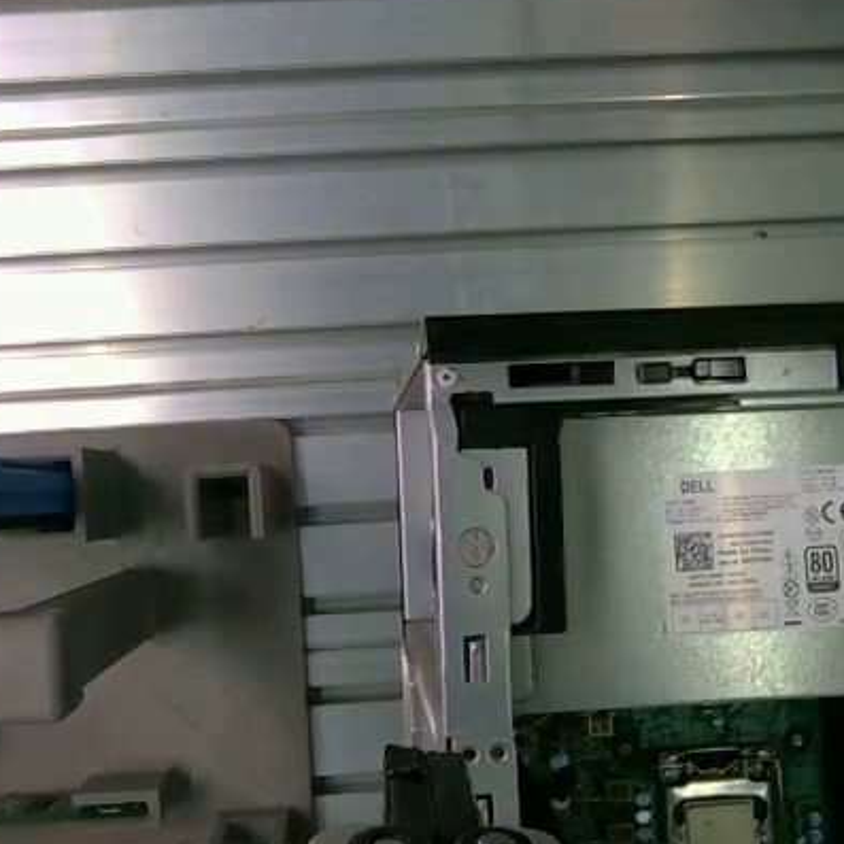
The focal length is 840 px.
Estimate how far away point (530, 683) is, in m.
0.216
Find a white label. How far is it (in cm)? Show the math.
Pixel: (828, 545)
Edge pixels: (804, 469), (813, 626)
Apparent size = √((813 − 804)² + (626 − 469)²) = 157 px
True size ≈ 4.1 cm
Depth = focal length × true size / apparent size = 840 × 4.1 / 157 = 21.9 cm
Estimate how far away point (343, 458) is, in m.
0.375
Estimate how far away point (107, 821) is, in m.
0.341
